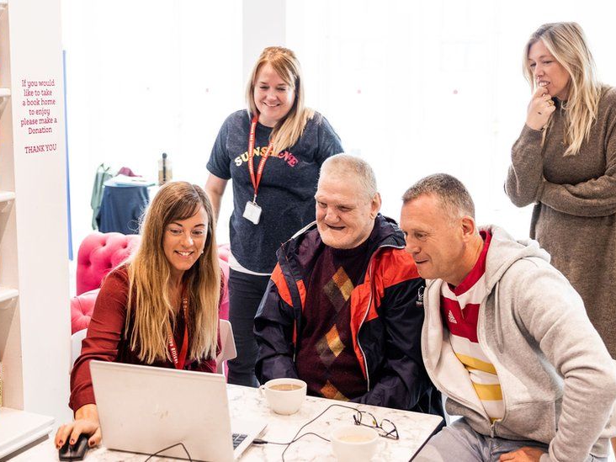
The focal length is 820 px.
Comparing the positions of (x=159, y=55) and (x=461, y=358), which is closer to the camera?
(x=461, y=358)

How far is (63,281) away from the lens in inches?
123

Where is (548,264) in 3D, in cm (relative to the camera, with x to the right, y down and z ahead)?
(65, 9, 222)

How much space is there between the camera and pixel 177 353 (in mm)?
2405

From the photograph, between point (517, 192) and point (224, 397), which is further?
point (517, 192)

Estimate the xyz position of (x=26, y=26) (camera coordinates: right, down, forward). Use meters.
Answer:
(-0.97, -0.71, 2.86)

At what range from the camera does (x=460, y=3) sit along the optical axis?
5.29 meters

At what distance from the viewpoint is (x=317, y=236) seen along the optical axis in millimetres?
2639

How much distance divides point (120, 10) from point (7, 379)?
15.0 feet

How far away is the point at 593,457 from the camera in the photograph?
7.08 feet

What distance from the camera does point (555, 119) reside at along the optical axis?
294 cm

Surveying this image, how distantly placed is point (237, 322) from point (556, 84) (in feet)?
5.10

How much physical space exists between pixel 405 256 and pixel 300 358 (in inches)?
18.1

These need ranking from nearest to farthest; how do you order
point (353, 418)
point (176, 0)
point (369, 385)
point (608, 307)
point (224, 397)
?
1. point (224, 397)
2. point (353, 418)
3. point (369, 385)
4. point (608, 307)
5. point (176, 0)

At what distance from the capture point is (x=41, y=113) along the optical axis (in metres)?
2.96

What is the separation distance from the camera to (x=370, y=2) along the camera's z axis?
551 cm

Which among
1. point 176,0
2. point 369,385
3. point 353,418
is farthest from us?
point 176,0

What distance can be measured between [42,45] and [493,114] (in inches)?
127

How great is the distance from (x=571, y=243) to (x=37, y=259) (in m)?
1.95

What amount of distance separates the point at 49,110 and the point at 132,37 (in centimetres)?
405

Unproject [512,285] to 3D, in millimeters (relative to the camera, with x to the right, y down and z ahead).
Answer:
(547, 147, 2191)

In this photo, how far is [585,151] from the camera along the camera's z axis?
2.89 metres

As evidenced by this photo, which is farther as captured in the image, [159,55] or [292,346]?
[159,55]
